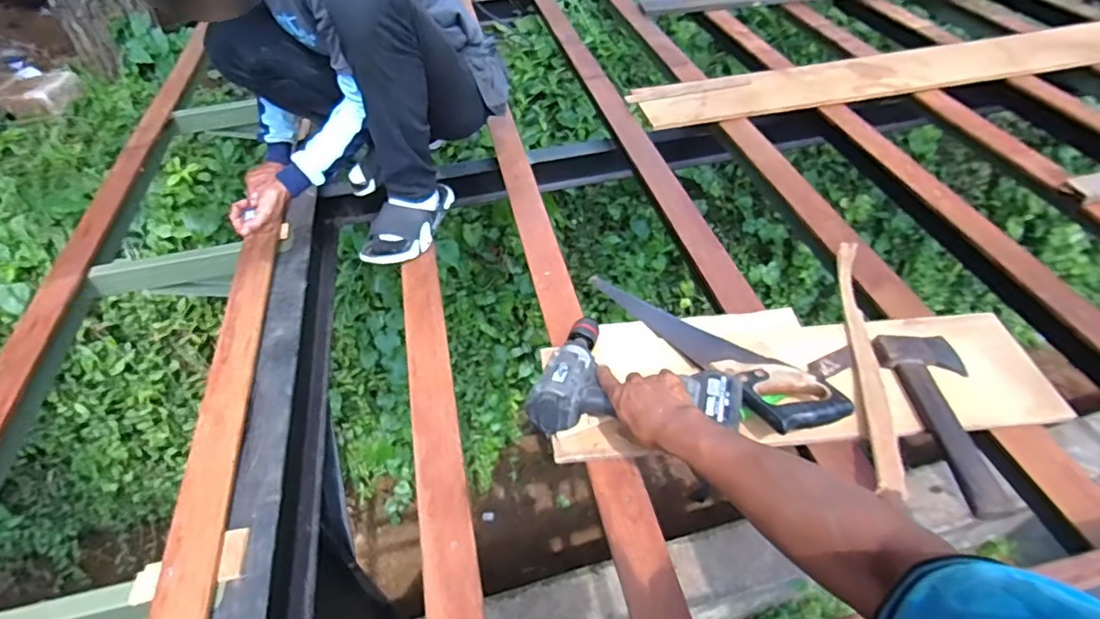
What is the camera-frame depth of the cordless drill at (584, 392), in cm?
72.1
